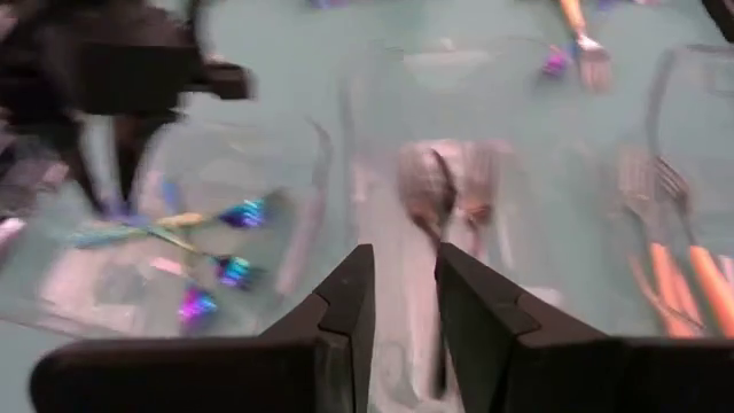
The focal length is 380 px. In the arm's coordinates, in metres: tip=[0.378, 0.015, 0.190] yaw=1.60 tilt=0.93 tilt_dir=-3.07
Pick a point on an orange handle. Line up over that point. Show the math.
Orange handle: at (712, 280)
Spot straight below the gripper: (395, 375)
Gap right in the image ≈ 0.243 m
Gap up in the image ≈ 0.060 m
Image right, in the arm's axes = (cos(yaw), sin(yaw)) = (cos(1.60), sin(1.60)) = (-0.029, 1.000)
Image up, in the arm's axes = (-sin(yaw), cos(yaw)) = (-1.000, -0.029)
Move = gap right × image right + gap up × image up = 0.243 × (-0.029, 1.000) + 0.060 × (-1.000, -0.029) = (-0.067, 0.241) m
Goal = tip + move = (0.378, 0.015) + (-0.067, 0.241) = (0.311, 0.256) m
Distance to move = √((-0.067)² + 0.241²) = 0.250 m
Lined up before the move (within 0.02 m)? 0.250 ≥ 0.02, so no
